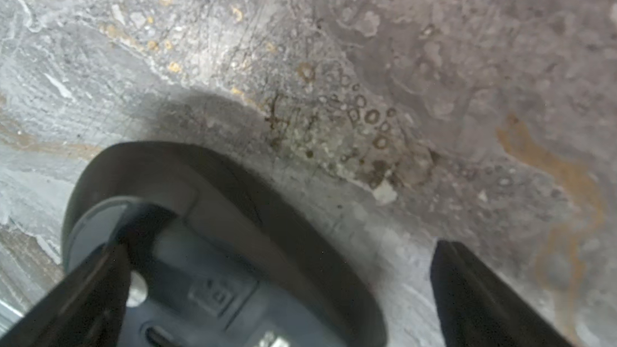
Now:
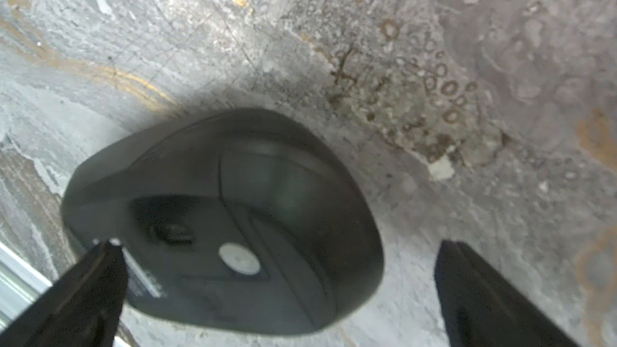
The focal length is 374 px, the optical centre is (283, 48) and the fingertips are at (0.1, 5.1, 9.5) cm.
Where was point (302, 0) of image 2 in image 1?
[225, 58]
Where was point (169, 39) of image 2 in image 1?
[123, 111]
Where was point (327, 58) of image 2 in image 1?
[259, 106]
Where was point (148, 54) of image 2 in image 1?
[109, 127]
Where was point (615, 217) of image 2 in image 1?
[557, 216]
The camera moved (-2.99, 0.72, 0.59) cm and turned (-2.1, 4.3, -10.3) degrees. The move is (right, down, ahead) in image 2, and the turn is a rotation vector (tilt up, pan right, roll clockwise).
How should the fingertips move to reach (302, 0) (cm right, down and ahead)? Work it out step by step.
Same point in image 1: (225, 58)
Lens distortion: small
With the camera's turn undone = (225, 58) rotated by (2.1, -4.3, 10.3) degrees = (196, 31)
Parallax in x = 196 − 302 = -106 px
Pixels from centre = 196 − 283 = -87 px
Depth = (focal length × move right − pixels from centre × move ahead) ÷ parallax = (374 × (-2.99) − (-87) × 0.59) ÷ (-106) = (-1118.26 − (-51.33)) ÷ (-106) = -1066.93 ÷ (-106) = 10.1 cm
Right of the camera = (x − centre x) × depth ÷ focal length = (302 − 283) × 10.1 ÷ 374 = 0.5 cm
Down from the camera = (y − centre y) × depth ÷ focal length = (0 − 48) × 10.1 ÷ 374 = -1.3 cm
From the fingertips = (right, down, depth) − fingertips = (0.5, -1.3, 10.1) − (0.1, 5.1, 9.5) = (0.4, -6.4, 0.6) cm
Between the fingers? no
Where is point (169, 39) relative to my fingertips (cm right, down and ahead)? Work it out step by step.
Same point in image 1: (123, 111)
Lens distortion: small
With the camera's turn undone = (123, 111) rotated by (2.1, -4.3, 10.3) degrees = (82, 66)
Parallax in x = 82 − 169 = -87 px
Pixels from centre = 82 − 283 = -201 px
Depth = (focal length × move right − pixels from centre × move ahead) ÷ parallax = (374 × (-2.99) − (-201) × 0.59) ÷ (-87) = (-1118.26 − (-118.59)) ÷ (-87) = -999.67 ÷ (-87) = 11.5 cm
Right of the camera = (x − centre x) × depth ÷ focal length = (169 − 283) × 11.5 ÷ 374 = -3.5 cm
Down from the camera = (y − centre y) × depth ÷ focal length = (39 − 48) × 11.5 ÷ 374 = -0.3 cm
From the fingertips = (right, down, depth) − fingertips = (-3.5, -0.3, 11.5) − (0.1, 5.1, 9.5) = (-3.6, -5.4, 2.0) cm
Between the fingers? no
